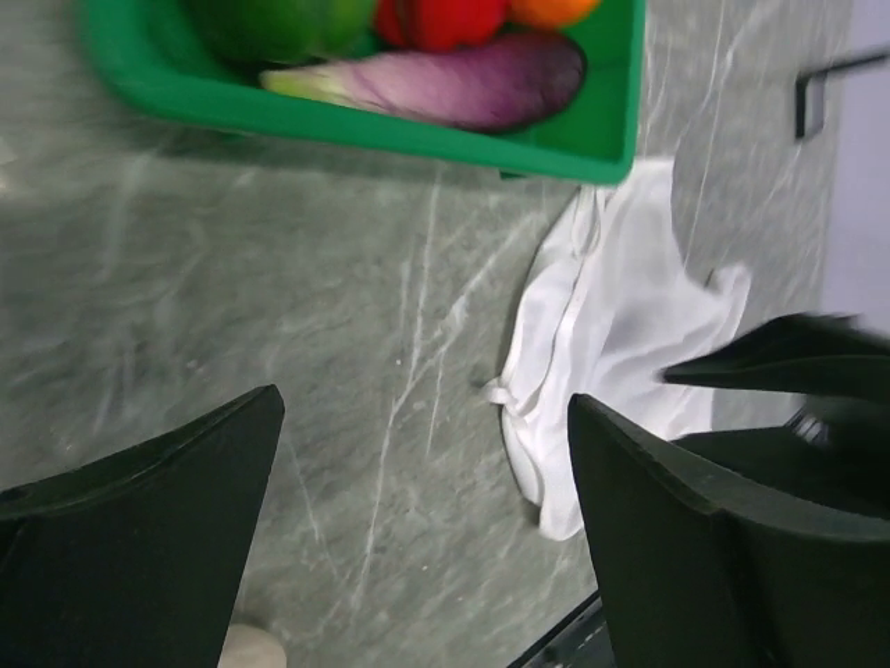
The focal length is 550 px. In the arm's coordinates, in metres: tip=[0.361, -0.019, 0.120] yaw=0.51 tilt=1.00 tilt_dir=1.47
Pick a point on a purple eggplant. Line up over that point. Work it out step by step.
Purple eggplant: pixel (508, 84)
Spot straight below the gripper: (261, 354)
Gap right in the picture ≈ 0.096 m
Gap up in the picture ≈ 0.119 m
Picture right, in the arm's axes = (cos(yaw), sin(yaw)) = (cos(0.51), sin(0.51)) = (0.873, 0.488)
Picture up, in the arm's axes = (-sin(yaw), cos(yaw)) = (-0.488, 0.873)
Move = gap right * picture right + gap up * picture up = 0.096 * (0.873, 0.488) + 0.119 * (-0.488, 0.873) = (0.026, 0.151) m
Goal = tip + move = (0.361, -0.019) + (0.026, 0.151) = (0.387, 0.132) m
Distance to move = sqrt(0.026^2 + 0.151^2) = 0.153 m
Lined up already (within 0.02 m)? 0.153 >= 0.02, so no
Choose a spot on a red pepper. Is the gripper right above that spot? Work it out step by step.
Red pepper: pixel (409, 24)
Spot straight below the gripper: (261, 354)
Gap right in the picture ≈ 0.046 m
Gap up in the picture ≈ 0.132 m
Picture right, in the arm's axes = (cos(yaw), sin(yaw)) = (cos(0.51), sin(0.51)) = (0.873, 0.488)
Picture up, in the arm's axes = (-sin(yaw), cos(yaw)) = (-0.488, 0.873)
Move = gap right * picture right + gap up * picture up = 0.046 * (0.873, 0.488) + 0.132 * (-0.488, 0.873) = (-0.024, 0.138) m
Goal = tip + move = (0.361, -0.019) + (-0.024, 0.138) = (0.337, 0.119) m
Distance to move = sqrt((-0.024)^2 + 0.138^2) = 0.140 m
Lined up (within 0.02 m)? 0.140 >= 0.02, so no
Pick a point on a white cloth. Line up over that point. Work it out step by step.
White cloth: pixel (613, 312)
Spot straight below the gripper: (261, 354)
Gap right in the picture ≈ 0.260 m
Gap up in the picture ≈ 0.007 m
Picture right, in the arm's axes = (cos(yaw), sin(yaw)) = (cos(0.51), sin(0.51)) = (0.873, 0.488)
Picture up, in the arm's axes = (-sin(yaw), cos(yaw)) = (-0.488, 0.873)
Move = gap right * picture right + gap up * picture up = 0.260 * (0.873, 0.488) + 0.007 * (-0.488, 0.873) = (0.224, 0.133) m
Goal = tip + move = (0.361, -0.019) + (0.224, 0.133) = (0.585, 0.114) m
Distance to move = sqrt(0.224^2 + 0.133^2) = 0.261 m
Lined up already (within 0.02 m)? 0.261 >= 0.02, so no
